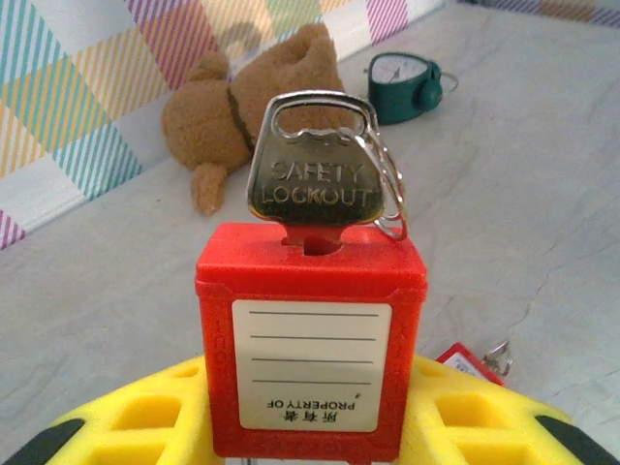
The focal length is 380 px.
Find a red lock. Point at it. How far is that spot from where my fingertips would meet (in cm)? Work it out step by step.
Where the fingertips would meet: at (307, 377), depth ≈ 9.3 cm
Red lock: at (311, 326), depth ≈ 6.4 cm
Ahead = object depth - fingertip depth = 6.4 - 9.3 = -2.9 cm
Right of the fingertips ≈ 0.0 cm
Down from the fingertips ≈ -2.0 cm
Total distance = √(ahead² + right² + down²) = √((-2.9)² + 0.0² + (-2.0)²) = 3.5 cm
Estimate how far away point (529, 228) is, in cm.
33.4
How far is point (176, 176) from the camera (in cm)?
51.6
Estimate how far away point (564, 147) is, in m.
0.389
